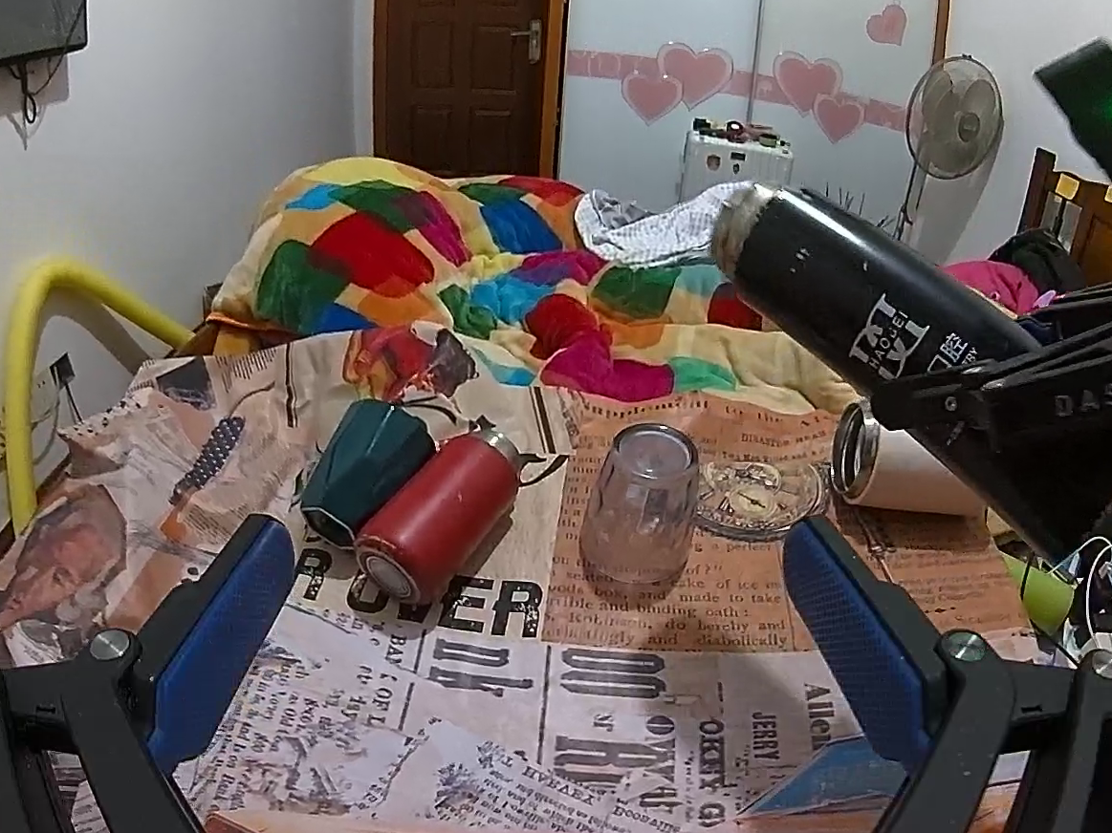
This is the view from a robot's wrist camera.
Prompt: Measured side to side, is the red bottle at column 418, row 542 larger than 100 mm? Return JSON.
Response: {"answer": false}

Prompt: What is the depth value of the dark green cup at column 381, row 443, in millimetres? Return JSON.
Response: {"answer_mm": 370}

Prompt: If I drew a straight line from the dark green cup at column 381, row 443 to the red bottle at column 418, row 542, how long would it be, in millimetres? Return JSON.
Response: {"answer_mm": 81}

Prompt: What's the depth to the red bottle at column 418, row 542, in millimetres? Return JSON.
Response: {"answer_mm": 315}

